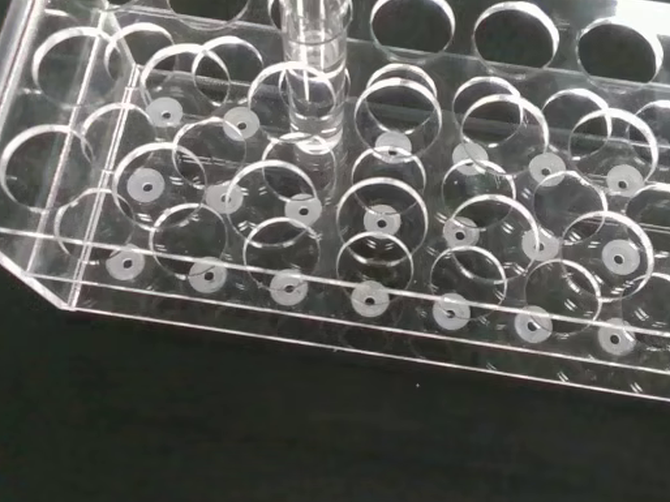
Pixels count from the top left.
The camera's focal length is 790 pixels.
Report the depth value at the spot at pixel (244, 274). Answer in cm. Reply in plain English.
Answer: From the viewpoint of this photo, the spot at pixel (244, 274) is 23.6 centimeters away.
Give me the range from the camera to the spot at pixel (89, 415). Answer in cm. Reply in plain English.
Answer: The camera sees the spot at pixel (89, 415) at a depth of 22.6 centimeters.
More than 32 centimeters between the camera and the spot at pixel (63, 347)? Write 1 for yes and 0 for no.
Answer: 0
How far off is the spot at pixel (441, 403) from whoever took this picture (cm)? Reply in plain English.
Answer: From where the picture was taken, the spot at pixel (441, 403) is about 22.7 centimeters away.
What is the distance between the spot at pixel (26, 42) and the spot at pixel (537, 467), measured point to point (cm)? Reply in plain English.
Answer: The distance from the spot at pixel (26, 42) to the spot at pixel (537, 467) is 17.0 centimeters.
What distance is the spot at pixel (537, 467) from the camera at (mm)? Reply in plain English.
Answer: The distance between the lens and the spot at pixel (537, 467) is 222 millimeters.
